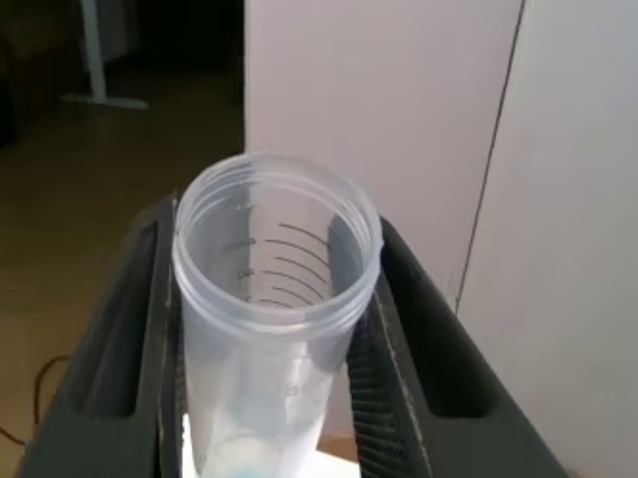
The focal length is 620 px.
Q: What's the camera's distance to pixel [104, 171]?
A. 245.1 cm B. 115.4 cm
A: A
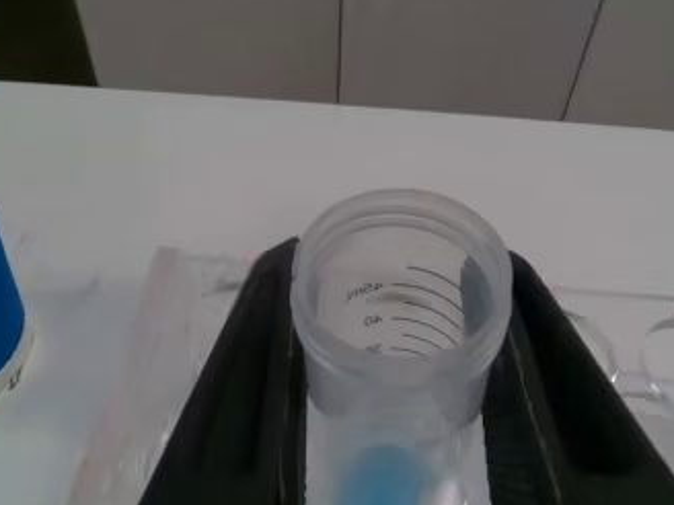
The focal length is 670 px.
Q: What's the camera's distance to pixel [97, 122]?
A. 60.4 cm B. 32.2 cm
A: B
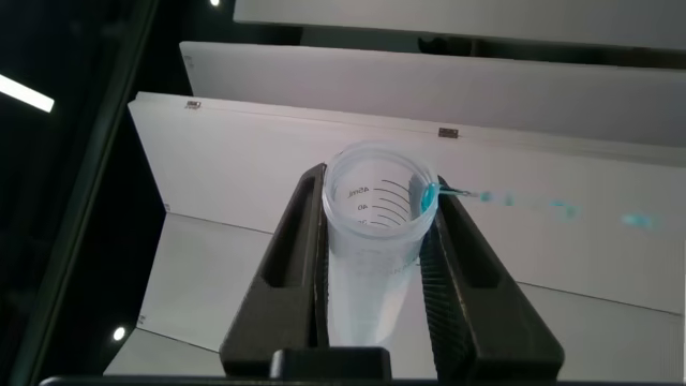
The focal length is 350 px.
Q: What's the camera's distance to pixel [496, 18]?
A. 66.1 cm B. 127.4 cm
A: B
